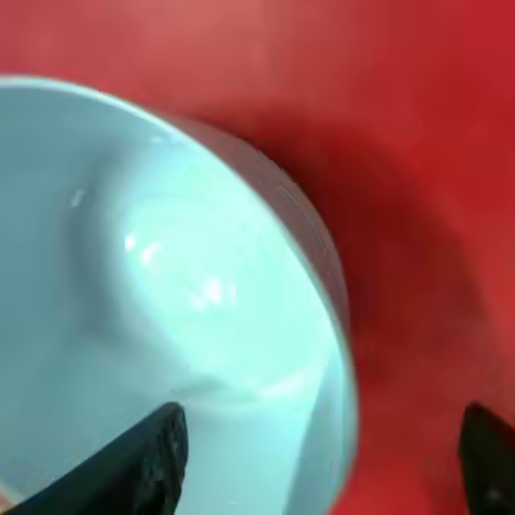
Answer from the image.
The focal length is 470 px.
The off-center distance of the white bowl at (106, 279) from the gripper centerline is 2.9 inches left.
The estimated depth of the white bowl from the camera is 6.1 inches.
